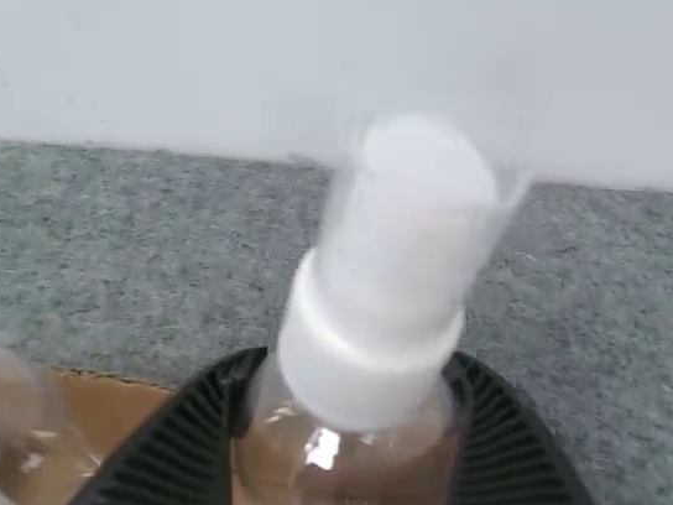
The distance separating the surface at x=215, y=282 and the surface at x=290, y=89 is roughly 97 millimeters.
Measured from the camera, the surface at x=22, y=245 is 271 millimeters away.
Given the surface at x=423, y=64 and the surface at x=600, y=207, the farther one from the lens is the surface at x=600, y=207.
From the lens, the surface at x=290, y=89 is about 262 millimeters away.
